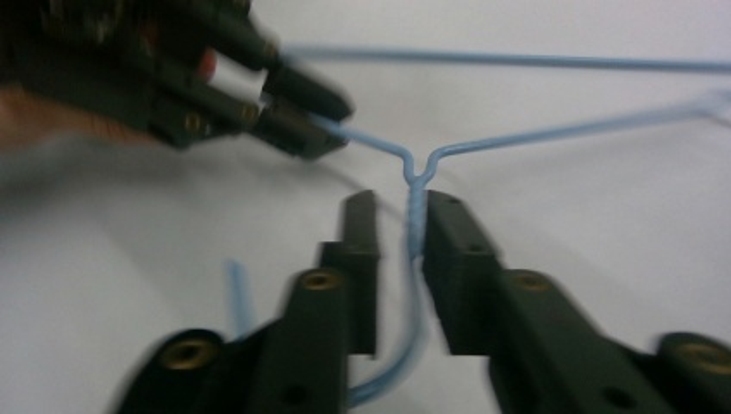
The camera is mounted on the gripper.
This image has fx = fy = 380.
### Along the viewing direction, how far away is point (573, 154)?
7.2 inches

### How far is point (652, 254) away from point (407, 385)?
4.6 inches

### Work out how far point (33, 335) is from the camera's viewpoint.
6.8 inches

